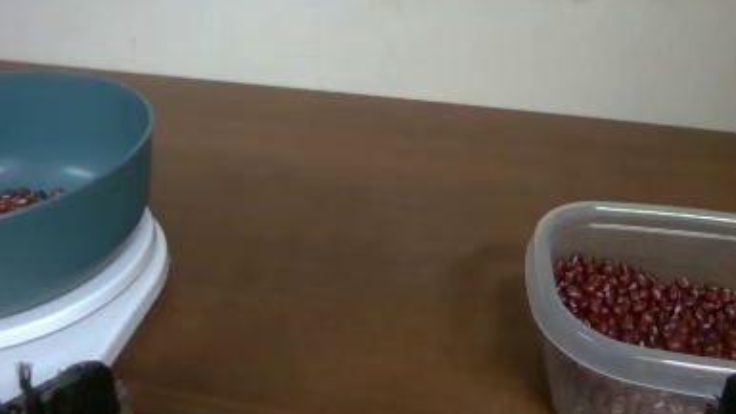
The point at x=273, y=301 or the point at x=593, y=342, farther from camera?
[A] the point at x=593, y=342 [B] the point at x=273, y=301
[B]
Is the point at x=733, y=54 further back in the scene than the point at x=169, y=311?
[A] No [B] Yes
[B]
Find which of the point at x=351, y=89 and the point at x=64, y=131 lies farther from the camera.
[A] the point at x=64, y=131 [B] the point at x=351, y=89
[B]
